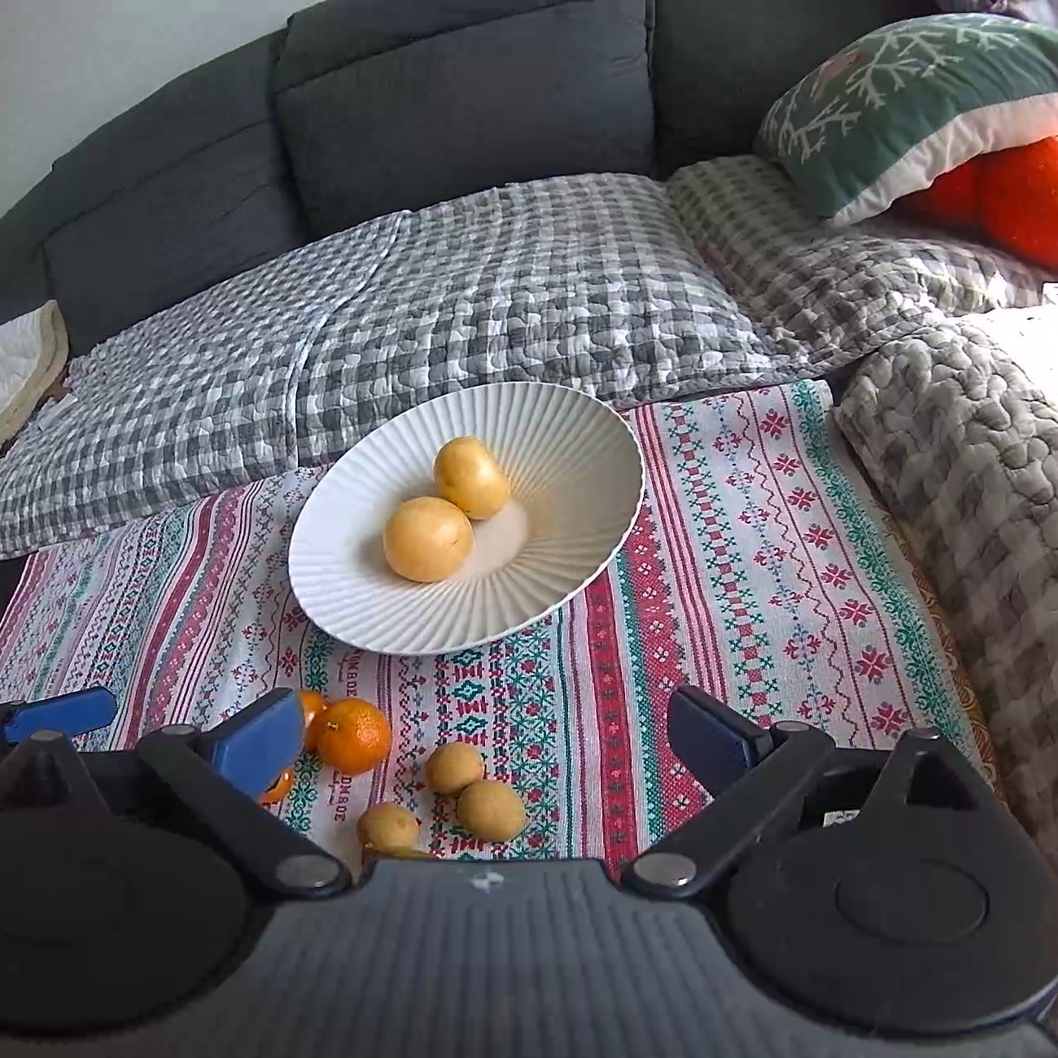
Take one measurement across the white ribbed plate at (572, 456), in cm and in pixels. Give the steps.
Actual size ≈ 20.6 cm
Edges: (300, 605), (632, 432)
Apparent size = √((632 - 300)² + (605 - 432)²) = 374 px
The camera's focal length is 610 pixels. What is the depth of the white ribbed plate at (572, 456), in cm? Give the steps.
Distance from the camera = focal length × actual size / apparent size = 610 × 20.6 / 374 = 33.6 cm
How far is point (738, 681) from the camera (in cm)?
25.1
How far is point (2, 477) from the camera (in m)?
0.659
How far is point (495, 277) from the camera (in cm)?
47.7
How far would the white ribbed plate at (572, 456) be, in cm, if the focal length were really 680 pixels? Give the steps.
Distance from the camera = focal length × actual size / apparent size = 680 × 20.6 / 374 = 37.5 cm
